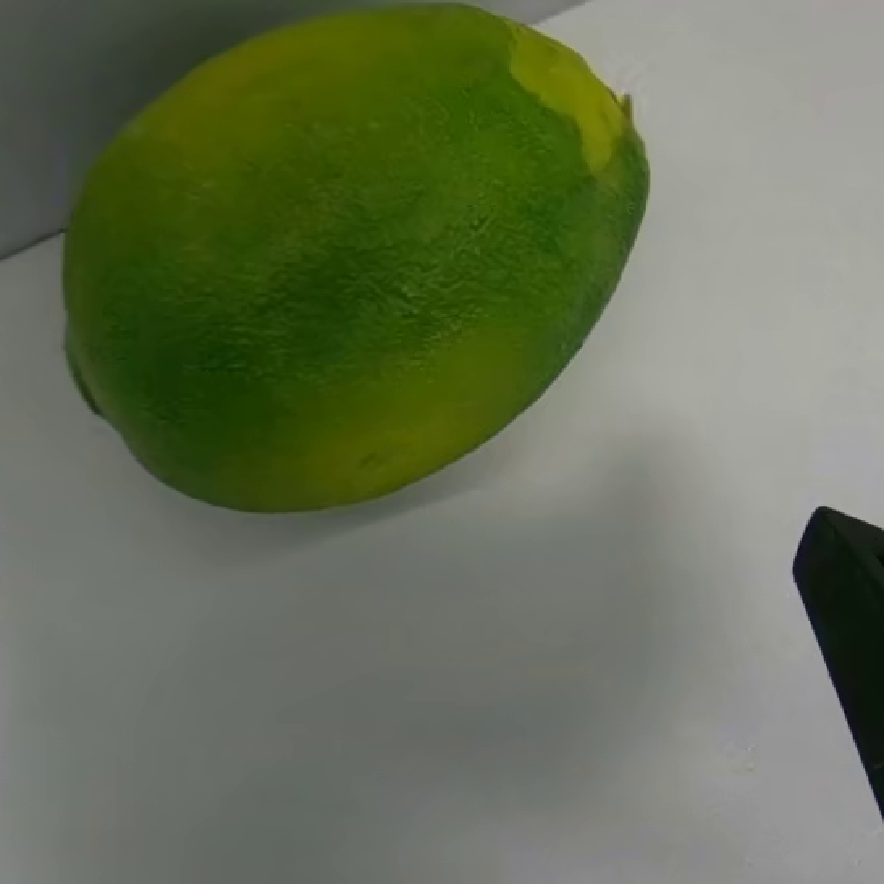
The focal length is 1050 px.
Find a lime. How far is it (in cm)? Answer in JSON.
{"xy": [354, 257], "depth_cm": 12.9}
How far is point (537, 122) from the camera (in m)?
0.129
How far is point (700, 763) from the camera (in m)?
0.177
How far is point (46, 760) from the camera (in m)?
0.208
